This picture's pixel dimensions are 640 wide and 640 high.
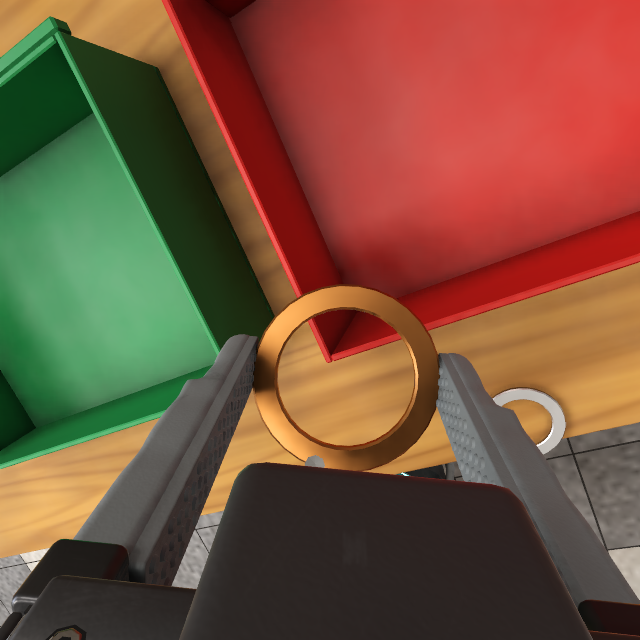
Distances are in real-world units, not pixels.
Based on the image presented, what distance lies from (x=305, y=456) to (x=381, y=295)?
6.4cm

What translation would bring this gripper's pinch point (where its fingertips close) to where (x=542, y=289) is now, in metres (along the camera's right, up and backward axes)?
(0.097, 0.031, -0.044)

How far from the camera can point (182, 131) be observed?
1.034ft

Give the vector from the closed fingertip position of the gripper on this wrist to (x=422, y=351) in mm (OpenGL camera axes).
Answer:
(27, 6, 10)

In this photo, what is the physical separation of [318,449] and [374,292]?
0.196 ft

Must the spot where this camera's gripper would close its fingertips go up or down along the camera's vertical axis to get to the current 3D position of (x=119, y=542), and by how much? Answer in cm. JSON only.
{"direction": "down", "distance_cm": 2.1}

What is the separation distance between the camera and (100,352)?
1.316ft

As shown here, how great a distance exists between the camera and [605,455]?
1.082m

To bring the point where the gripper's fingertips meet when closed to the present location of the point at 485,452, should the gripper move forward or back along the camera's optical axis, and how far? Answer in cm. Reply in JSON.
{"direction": "back", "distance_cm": 5.9}

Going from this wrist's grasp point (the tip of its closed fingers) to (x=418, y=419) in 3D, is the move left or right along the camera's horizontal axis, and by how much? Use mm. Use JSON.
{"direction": "right", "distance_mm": 25}

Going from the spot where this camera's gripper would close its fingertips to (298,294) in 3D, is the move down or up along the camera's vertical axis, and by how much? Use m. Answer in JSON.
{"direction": "up", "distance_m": 0.031}

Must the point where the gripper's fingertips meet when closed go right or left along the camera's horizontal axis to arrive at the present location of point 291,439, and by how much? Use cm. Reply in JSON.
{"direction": "left", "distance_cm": 2.0}

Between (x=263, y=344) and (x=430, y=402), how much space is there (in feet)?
0.207

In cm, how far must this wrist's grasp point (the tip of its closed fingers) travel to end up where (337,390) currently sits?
19.6

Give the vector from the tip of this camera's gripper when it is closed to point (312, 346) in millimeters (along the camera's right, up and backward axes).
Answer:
(-16, -4, -185)

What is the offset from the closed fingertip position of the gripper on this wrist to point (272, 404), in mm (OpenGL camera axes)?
(-27, -14, 8)

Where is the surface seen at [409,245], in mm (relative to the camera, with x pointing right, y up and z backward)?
(61, 51, -303)

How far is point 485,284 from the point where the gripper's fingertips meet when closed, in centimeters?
12.7

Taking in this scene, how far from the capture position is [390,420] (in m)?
0.355

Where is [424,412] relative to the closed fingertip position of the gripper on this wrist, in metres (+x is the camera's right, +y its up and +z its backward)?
(0.027, -0.016, 0.010)
